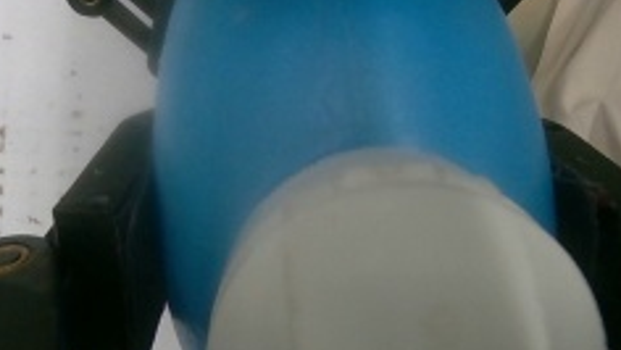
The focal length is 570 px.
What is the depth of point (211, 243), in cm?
7.6
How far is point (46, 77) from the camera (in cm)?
31.6
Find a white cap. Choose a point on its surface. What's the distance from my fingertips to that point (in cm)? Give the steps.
Where the fingertips would meet: pixel (330, 149), depth ≈ 11.4 cm
White cap: pixel (406, 314), depth ≈ 5.3 cm
Ahead = object depth - fingertip depth = 5.3 - 11.4 = -6.1 cm
Right of the fingertips ≈ 0.2 cm
Down from the fingertips ≈ 1.2 cm
Total distance = √(ahead² + right² + down²) = √((-6.1)² + 0.2² + 1.2²) = 6.2 cm
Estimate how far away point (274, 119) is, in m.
0.075
